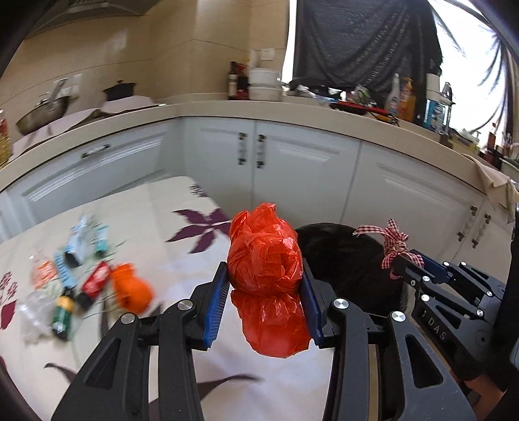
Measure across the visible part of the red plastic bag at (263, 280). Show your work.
True size ≈ 3.6 cm
Endpoints: (231, 284), (301, 277)
Apparent size = √((301 − 231)² + (284 − 277)²) = 70 px
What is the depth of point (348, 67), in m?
0.791
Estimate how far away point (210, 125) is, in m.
0.702
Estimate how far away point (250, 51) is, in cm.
89.8
